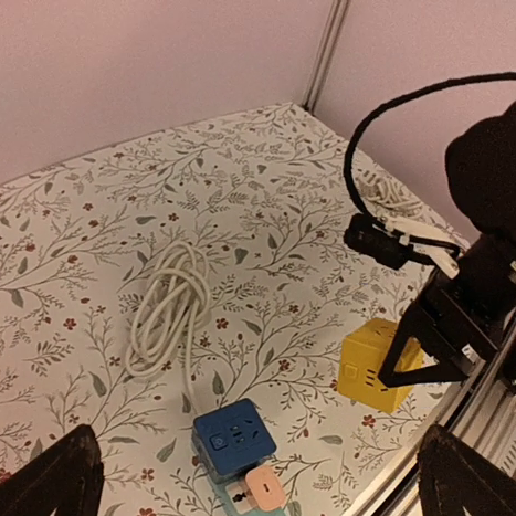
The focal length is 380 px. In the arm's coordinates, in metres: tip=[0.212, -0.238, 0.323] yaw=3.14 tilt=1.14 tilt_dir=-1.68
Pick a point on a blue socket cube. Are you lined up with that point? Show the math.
Blue socket cube: pixel (233, 441)
Where the gripper would land if lowered straight down: (191, 503)
Error right in the picture ≈ 0.029 m
Error up in the picture ≈ 0.054 m
Picture right, in the arm's axes = (cos(yaw), sin(yaw)) = (cos(3.14), sin(3.14)) = (-1.000, 0.002)
Picture up, in the arm's axes = (-sin(yaw), cos(yaw)) = (-0.002, -1.000)
Move = error right × picture right + error up × picture up = 0.029 × (-1.000, 0.002) + 0.054 × (-0.002, -1.000) = (-0.029, -0.054) m
New position = tip + move = (0.212, -0.238) + (-0.029, -0.054) = (0.183, -0.292) m
Length of the move = √((-0.029)² + (-0.054)²) = 0.061 m
Lined up (within 0.02 m)? 0.061 ≥ 0.02, so no
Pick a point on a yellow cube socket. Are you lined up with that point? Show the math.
Yellow cube socket: pixel (366, 347)
Where the gripper would land if lowered straight down: (191, 503)
Error right in the picture ≈ 0.125 m
Error up in the picture ≈ 0.118 m
Picture right, in the arm's axes = (cos(yaw), sin(yaw)) = (cos(3.14), sin(3.14)) = (-1.000, 0.002)
Picture up, in the arm's axes = (-sin(yaw), cos(yaw)) = (-0.002, -1.000)
Move = error right × picture right + error up × picture up = 0.125 × (-1.000, 0.002) + 0.118 × (-0.002, -1.000) = (-0.125, -0.118) m
New position = tip + move = (0.212, -0.238) + (-0.125, -0.118) = (0.087, -0.356) m
Length of the move = √((-0.125)² + (-0.118)²) = 0.172 m
Lined up (within 0.02 m)? 0.172 ≥ 0.02, so no
